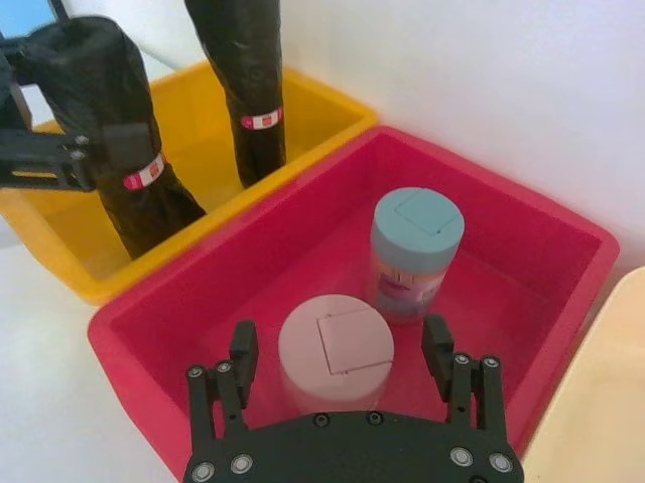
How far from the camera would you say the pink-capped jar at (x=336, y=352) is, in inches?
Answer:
6 in
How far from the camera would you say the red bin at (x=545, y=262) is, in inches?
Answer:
10 in
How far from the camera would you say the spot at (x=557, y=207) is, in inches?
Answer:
10 in
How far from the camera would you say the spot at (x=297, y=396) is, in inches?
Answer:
6 in
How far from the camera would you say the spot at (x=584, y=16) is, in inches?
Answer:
8 in
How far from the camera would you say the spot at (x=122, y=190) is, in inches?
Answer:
9 in
